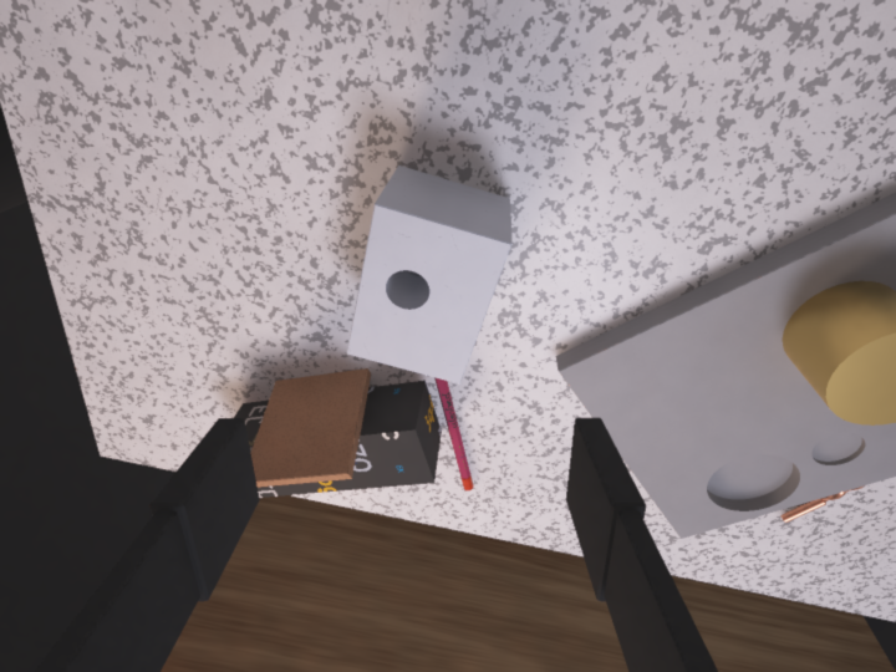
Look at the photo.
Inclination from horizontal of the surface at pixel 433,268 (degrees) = 0
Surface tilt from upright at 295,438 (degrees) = 13
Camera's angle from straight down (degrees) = 34
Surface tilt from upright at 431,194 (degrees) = 0
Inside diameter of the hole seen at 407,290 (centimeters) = 2
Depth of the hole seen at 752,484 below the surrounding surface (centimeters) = 1
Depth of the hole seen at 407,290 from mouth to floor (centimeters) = 3
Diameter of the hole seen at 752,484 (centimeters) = 5
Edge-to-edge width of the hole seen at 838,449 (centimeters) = 3
